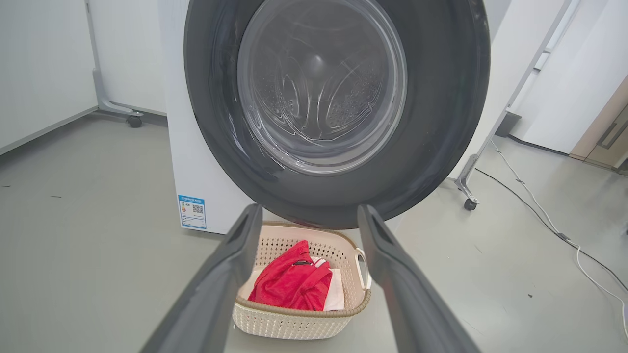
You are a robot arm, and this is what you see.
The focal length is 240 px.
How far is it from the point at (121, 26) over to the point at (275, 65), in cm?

~86.0 cm

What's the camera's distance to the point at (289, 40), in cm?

~43.6 cm

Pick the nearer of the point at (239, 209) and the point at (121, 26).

the point at (239, 209)

